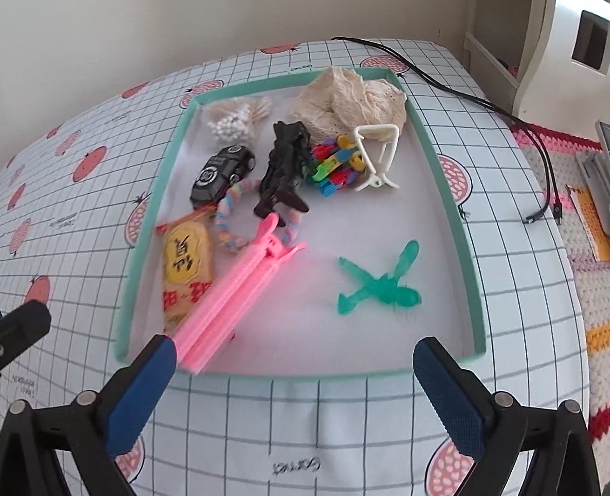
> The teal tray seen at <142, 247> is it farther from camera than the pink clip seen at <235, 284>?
Yep.
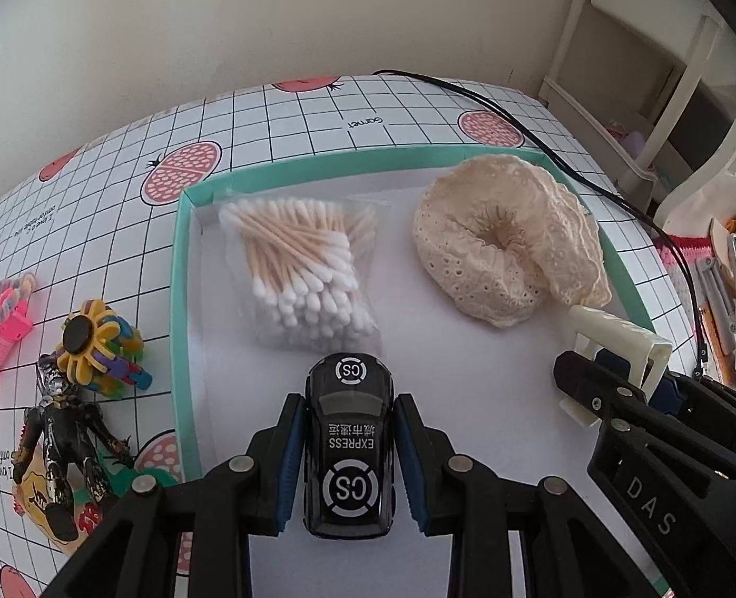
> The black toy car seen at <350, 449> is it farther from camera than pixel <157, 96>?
Nope.
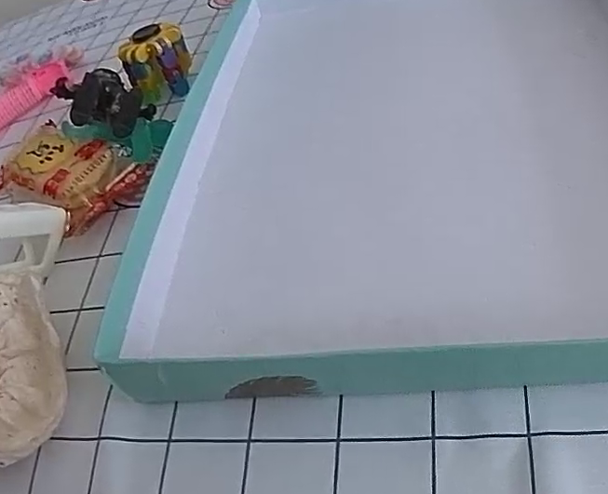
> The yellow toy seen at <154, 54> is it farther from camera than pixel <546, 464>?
Yep.
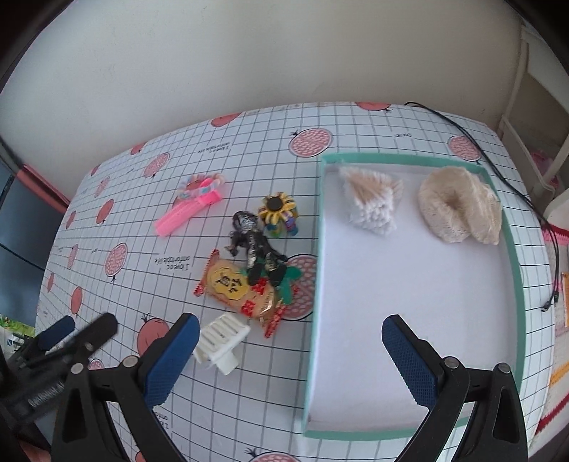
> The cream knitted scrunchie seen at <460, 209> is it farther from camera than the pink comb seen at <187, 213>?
Nope.
